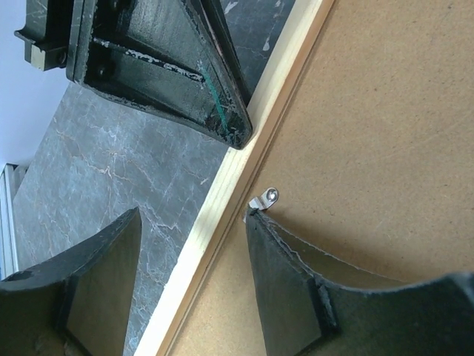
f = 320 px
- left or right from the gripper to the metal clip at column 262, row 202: right
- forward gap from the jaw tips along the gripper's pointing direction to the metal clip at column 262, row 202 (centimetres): 0.7
